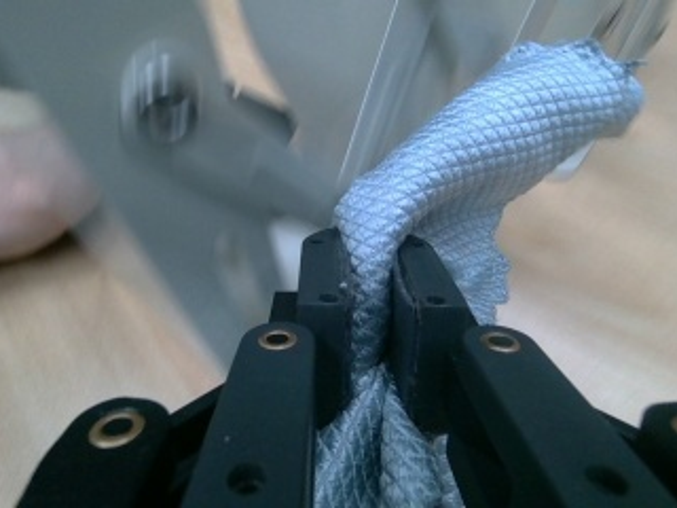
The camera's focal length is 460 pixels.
the grey cloth near <481, 138> distance from viewpoint ... 0.098 m
point <606, 447> distance from viewpoint ... 0.052 m
point <153, 329> distance from viewpoint ... 0.214 m
